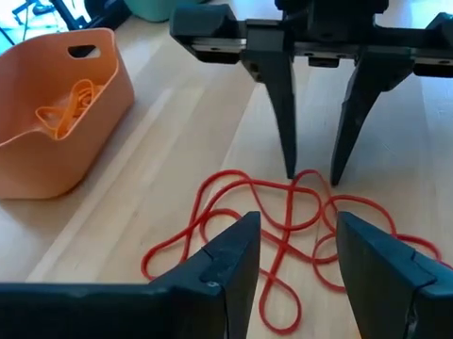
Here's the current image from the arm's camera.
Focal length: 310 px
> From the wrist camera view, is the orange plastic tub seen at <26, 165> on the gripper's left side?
Yes.
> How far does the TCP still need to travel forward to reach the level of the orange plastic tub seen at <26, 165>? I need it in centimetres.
8.1
